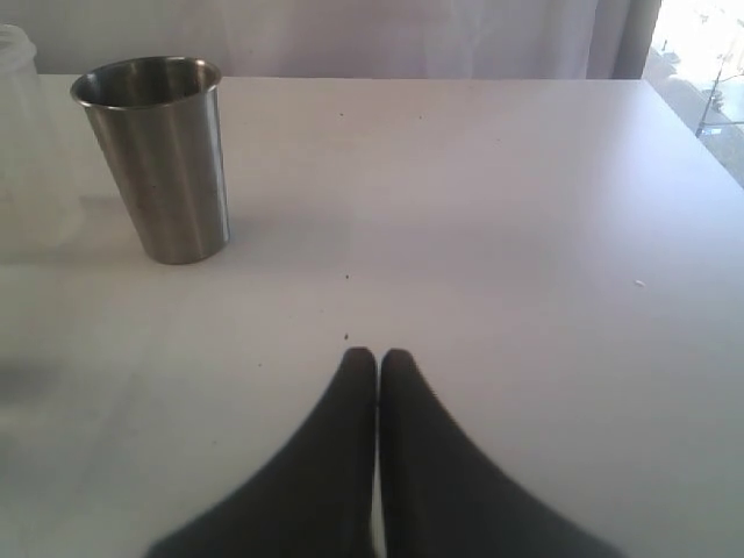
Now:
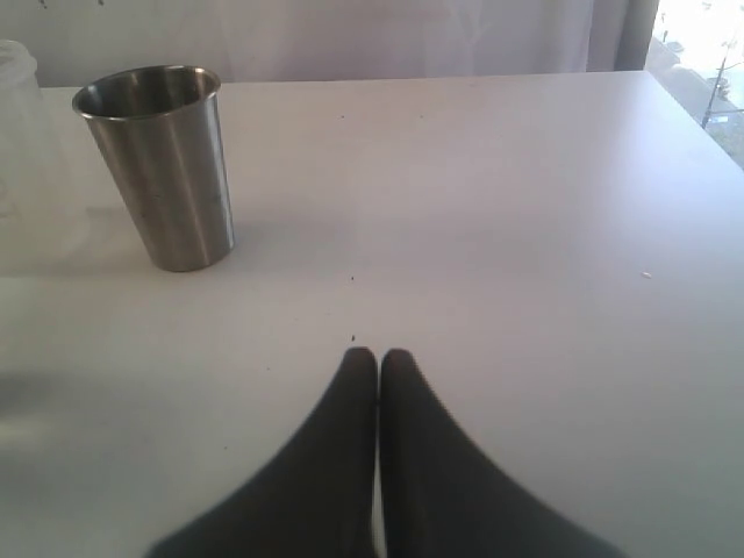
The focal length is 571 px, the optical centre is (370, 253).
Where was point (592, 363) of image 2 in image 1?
[583, 368]
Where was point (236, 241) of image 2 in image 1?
[231, 235]
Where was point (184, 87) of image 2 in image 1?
[184, 79]
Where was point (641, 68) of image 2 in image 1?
[639, 76]
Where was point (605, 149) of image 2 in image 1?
[601, 156]
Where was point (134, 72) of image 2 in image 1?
[133, 62]
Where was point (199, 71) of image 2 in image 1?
[200, 63]
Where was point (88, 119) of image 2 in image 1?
[87, 107]
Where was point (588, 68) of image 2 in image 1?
[588, 74]
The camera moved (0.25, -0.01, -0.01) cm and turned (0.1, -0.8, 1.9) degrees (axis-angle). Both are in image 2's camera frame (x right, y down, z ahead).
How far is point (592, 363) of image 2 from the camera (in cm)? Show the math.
Same point in image 1: (583, 368)
Lens distortion: small
With the camera's turn undone = (583, 368) rotated by (-0.1, 0.8, -1.9) degrees = (596, 362)
Disparity in x = 596 − 592 = 4 px, too small to triangulate
Estimated depth ≈ 32.8 cm
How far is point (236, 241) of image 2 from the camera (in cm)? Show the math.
Same point in image 1: (231, 235)
Lens distortion: small
With the camera's turn undone = (231, 235) rotated by (-0.1, 0.8, -1.9) degrees = (239, 241)
Disparity in x = 239 − 236 = 3 px, too small to triangulate
Estimated depth ≈ 44.8 cm
